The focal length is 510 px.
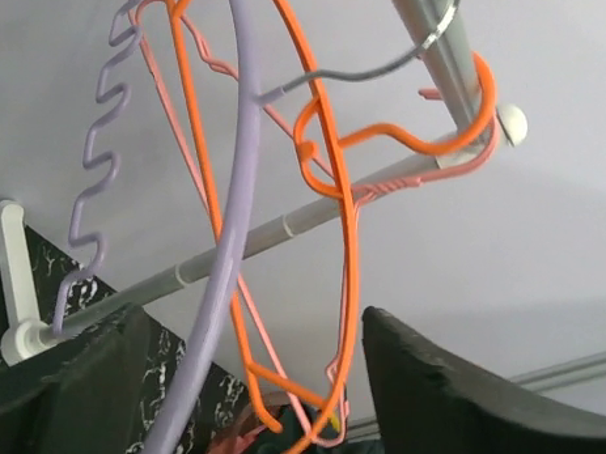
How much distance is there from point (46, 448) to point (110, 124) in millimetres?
539

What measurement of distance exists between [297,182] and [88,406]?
1.771 ft

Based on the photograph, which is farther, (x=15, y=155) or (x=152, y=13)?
(x=15, y=155)

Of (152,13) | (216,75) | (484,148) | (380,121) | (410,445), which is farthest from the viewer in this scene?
(380,121)

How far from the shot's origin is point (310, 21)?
49.3 cm

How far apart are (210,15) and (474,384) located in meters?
0.471

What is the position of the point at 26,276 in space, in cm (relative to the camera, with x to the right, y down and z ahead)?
(-34.2, 6.1, 60.2)

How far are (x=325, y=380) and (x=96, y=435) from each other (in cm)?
88.8

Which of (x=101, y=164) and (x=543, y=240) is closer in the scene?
(x=101, y=164)

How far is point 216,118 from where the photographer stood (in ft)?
1.844

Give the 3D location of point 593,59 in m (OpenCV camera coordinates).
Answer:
(0.284, -0.164, 0.530)

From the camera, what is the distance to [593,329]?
2.776 feet

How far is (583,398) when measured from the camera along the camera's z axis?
0.887 m

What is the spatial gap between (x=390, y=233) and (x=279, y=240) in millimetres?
283

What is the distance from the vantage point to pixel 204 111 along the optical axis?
0.555 meters

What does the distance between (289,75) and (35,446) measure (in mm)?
488

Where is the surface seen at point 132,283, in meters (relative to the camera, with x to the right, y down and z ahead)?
(-0.258, 0.085, 0.752)

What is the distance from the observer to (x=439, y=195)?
64.6 cm

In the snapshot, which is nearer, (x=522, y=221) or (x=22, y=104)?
(x=22, y=104)

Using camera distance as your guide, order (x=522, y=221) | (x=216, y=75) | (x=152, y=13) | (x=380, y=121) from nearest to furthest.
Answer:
(x=152, y=13), (x=216, y=75), (x=380, y=121), (x=522, y=221)

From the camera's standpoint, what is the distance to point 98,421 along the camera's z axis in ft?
0.337

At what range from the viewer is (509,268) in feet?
2.439

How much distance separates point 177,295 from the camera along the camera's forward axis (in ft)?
2.543
